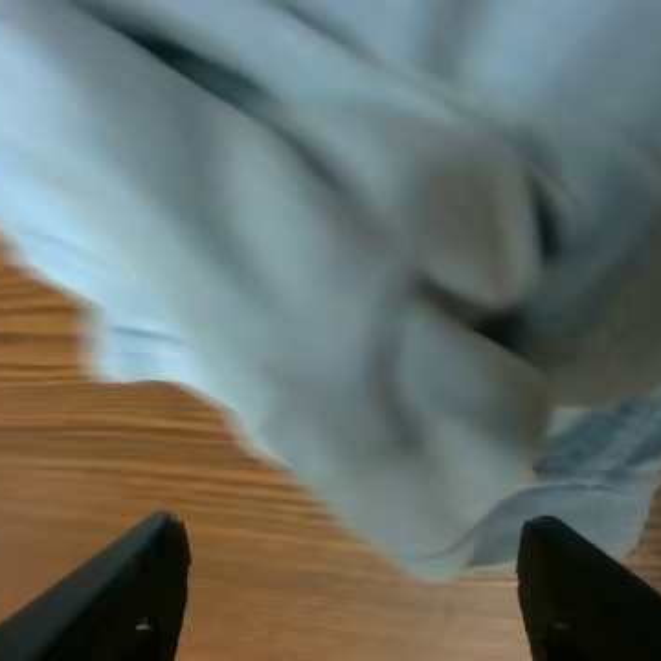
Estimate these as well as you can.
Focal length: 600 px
Does the pale-blue cloth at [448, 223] lie on the left-hand or right-hand side of the gripper?
Right!
What is the remaining forward travel for the fingers to reach the pale-blue cloth? A rough figure will do.
58mm ahead.
in gripper frame, up/down to the pale-blue cloth? A rough figure will do.
About 38mm up.
